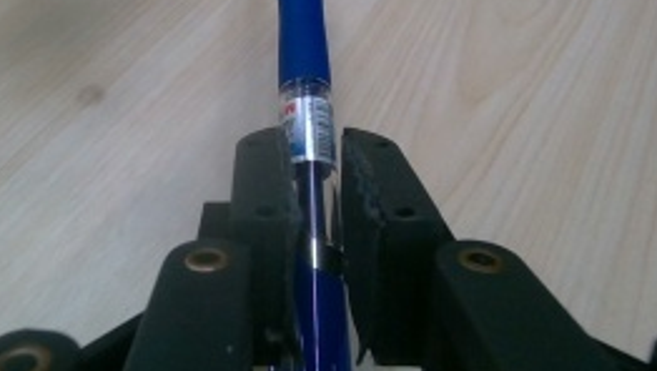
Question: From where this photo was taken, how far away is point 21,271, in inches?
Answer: Around 4.2 in

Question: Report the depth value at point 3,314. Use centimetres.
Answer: Around 10.2 cm

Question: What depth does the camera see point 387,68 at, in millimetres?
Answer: Around 155 mm

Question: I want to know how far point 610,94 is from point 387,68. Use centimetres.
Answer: Around 7.2 cm

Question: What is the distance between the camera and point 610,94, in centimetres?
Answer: Around 17.5 cm

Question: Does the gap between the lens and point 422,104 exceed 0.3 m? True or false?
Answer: False

